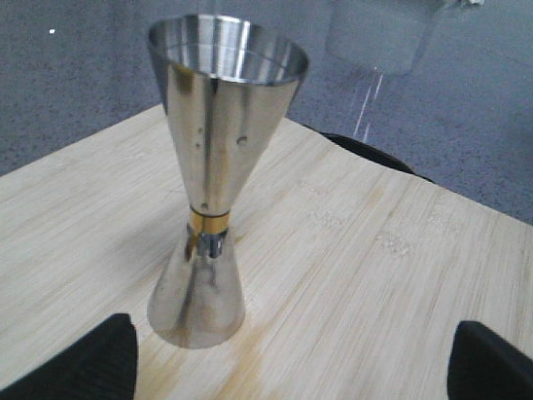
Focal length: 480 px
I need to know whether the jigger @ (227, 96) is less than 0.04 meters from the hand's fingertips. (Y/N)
N
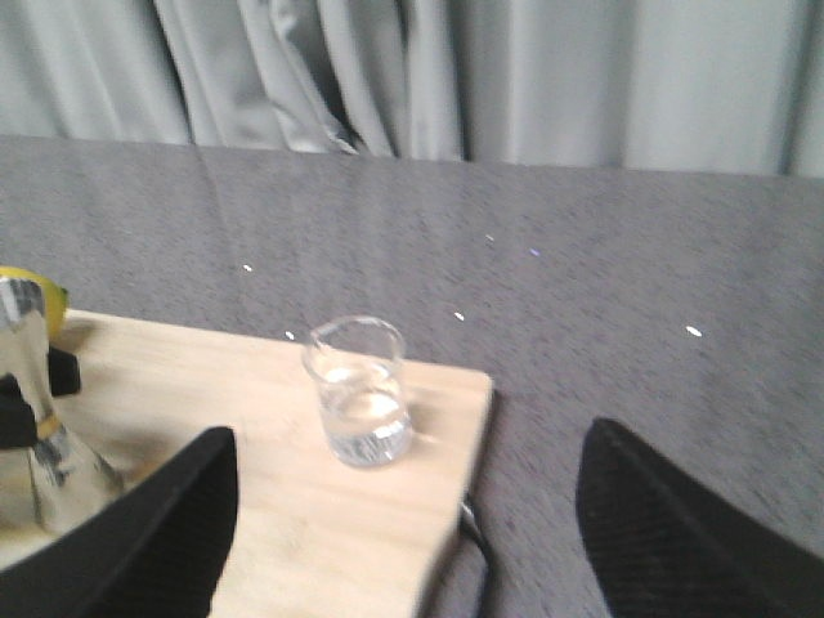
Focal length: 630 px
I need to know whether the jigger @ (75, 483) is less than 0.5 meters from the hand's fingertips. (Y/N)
Y
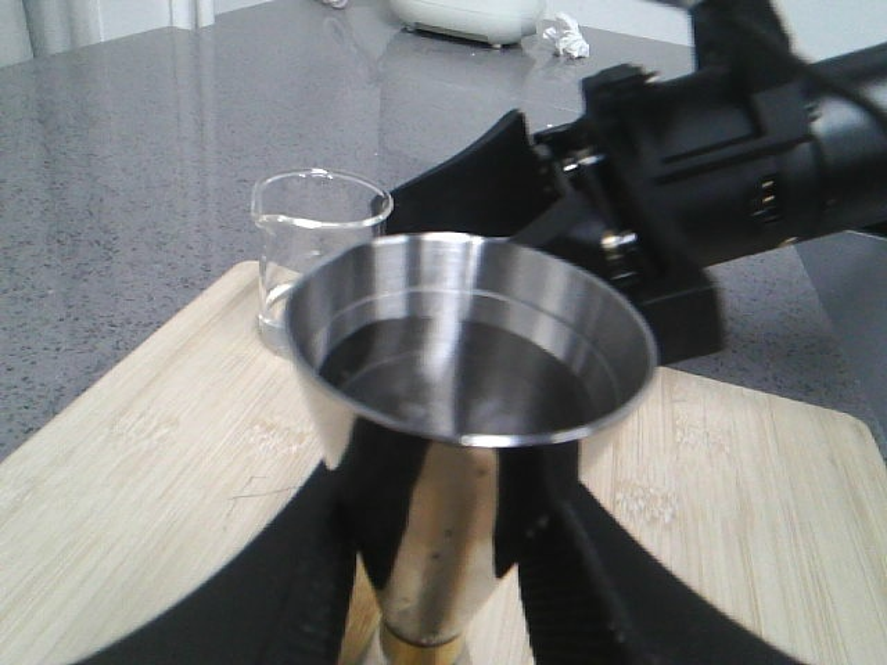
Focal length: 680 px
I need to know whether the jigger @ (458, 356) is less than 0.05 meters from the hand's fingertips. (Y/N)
Y
